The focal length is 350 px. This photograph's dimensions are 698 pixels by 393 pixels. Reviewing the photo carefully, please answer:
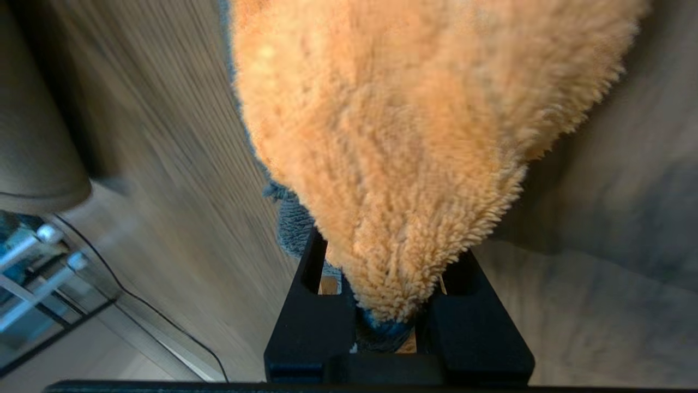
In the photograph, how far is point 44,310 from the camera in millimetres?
1359

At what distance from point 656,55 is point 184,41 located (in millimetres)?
158

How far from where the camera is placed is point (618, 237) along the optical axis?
10.3cm

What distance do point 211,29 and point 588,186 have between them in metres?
0.140

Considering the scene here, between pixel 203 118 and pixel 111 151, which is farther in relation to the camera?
pixel 111 151

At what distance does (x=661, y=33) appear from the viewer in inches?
2.70

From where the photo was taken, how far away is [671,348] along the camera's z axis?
0.119 meters

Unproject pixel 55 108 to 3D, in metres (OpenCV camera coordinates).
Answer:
(-0.209, -0.065, 0.248)

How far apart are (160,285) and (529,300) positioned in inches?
25.99

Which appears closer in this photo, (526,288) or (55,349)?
(526,288)

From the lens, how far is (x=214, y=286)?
1.341 feet

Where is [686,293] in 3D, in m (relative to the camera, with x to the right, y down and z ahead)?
(0.100, 0.028, 0.102)

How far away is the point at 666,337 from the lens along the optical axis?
0.117 m

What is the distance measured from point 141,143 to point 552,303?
25.9 centimetres

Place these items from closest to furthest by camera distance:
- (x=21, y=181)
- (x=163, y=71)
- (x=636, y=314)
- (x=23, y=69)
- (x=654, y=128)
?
(x=654, y=128)
(x=636, y=314)
(x=163, y=71)
(x=23, y=69)
(x=21, y=181)

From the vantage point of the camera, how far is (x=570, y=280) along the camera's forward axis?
124 millimetres

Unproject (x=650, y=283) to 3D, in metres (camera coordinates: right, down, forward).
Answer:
(0.094, 0.026, 0.107)

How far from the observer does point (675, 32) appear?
0.067 m

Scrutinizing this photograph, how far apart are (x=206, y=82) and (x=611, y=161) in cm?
15.6

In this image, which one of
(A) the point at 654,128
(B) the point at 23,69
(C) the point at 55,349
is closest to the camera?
(A) the point at 654,128

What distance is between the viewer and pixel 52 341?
4.658 ft

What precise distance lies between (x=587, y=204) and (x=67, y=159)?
337 mm
